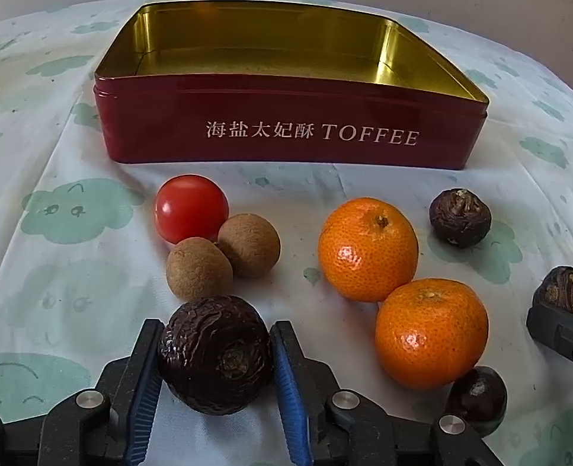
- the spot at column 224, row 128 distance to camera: 18.0cm.
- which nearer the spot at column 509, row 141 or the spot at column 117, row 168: The spot at column 117, row 168.
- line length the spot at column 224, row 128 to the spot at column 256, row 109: 1.9cm.
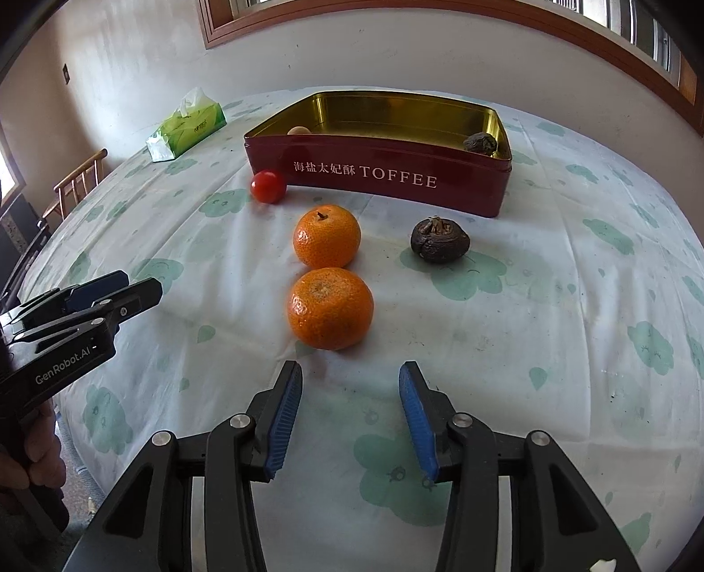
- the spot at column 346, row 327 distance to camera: 12.0cm.
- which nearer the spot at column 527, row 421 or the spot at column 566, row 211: The spot at column 527, row 421.
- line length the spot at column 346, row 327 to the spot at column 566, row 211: 24.3cm.
